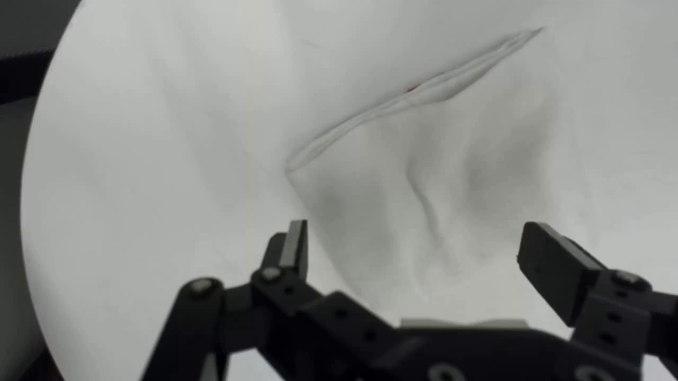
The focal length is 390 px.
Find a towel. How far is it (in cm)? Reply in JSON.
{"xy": [422, 181], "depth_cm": 28.5}
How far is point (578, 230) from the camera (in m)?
0.29
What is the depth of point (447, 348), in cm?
9.1
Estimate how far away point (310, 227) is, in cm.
31.7
